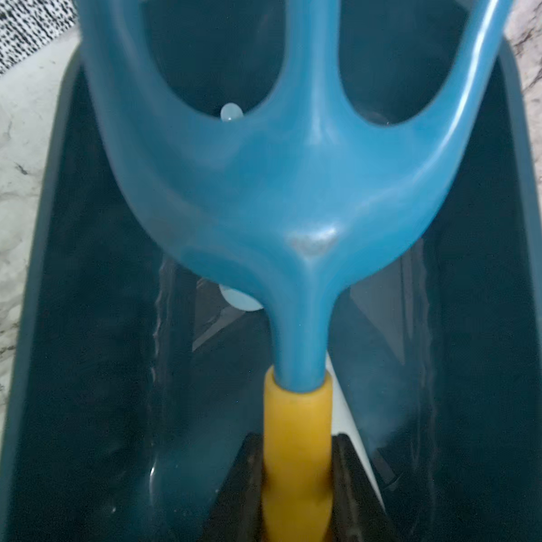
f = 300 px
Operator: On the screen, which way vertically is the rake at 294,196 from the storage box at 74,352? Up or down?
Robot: up
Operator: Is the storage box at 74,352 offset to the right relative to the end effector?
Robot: no
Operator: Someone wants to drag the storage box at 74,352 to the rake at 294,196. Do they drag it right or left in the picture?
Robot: right
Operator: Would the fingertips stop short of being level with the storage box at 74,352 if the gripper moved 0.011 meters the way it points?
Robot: yes
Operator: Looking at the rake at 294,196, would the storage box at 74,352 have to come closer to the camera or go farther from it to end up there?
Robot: closer
